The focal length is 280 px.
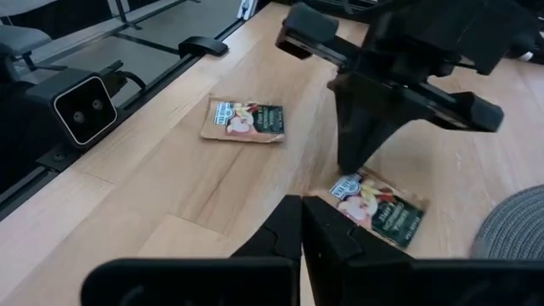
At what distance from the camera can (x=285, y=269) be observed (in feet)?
0.11

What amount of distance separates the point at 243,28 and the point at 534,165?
1.288 feet

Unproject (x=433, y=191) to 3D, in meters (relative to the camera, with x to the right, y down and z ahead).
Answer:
(0.136, 0.032, 0.231)

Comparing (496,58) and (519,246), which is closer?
(496,58)

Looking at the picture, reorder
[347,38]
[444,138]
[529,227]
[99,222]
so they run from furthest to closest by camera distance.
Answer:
[347,38], [444,138], [529,227], [99,222]

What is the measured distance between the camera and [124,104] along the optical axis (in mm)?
267

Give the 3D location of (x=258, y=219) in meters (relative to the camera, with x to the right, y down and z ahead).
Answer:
(-0.010, 0.047, 0.196)

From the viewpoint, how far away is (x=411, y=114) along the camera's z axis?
20.3 cm

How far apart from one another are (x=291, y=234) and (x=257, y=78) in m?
0.28

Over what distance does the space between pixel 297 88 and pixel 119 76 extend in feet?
0.60

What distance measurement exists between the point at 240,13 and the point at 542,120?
0.43m

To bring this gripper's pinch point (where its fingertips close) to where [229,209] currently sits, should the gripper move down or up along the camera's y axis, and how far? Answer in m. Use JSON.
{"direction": "down", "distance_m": 0.022}

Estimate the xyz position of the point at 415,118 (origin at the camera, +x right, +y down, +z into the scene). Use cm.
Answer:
(10.7, -2.7, 20.4)

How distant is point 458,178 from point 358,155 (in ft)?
0.34

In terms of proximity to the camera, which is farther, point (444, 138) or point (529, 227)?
point (444, 138)

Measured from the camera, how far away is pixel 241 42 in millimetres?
384

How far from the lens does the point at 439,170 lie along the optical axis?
0.25 m

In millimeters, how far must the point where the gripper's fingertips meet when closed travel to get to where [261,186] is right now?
110

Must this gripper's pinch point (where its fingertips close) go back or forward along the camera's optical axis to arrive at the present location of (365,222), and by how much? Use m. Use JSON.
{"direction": "forward", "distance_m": 0.093}

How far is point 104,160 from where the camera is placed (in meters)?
0.22

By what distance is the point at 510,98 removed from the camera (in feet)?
1.16

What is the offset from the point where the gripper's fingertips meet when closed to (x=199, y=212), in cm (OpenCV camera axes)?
(-6.2, 2.3, 8.6)

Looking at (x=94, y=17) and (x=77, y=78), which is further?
(x=94, y=17)

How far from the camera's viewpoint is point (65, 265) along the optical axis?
0.16 meters

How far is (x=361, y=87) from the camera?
7.71 inches

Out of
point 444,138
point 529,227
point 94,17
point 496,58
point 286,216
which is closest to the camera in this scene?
point 286,216

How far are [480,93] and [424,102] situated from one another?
0.738ft
